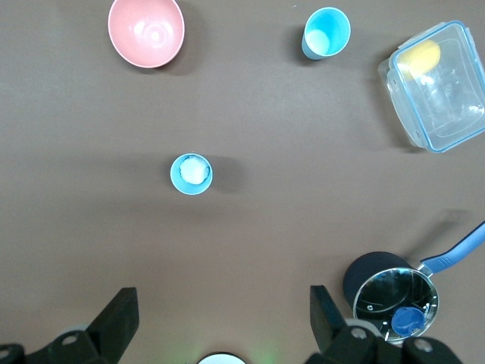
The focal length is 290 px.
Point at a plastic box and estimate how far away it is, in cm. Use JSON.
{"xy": [439, 84], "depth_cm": 52.6}
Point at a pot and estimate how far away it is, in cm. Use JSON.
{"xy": [387, 296], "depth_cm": 59.3}
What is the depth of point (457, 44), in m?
0.510
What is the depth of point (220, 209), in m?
0.632
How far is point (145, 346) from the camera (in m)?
0.706
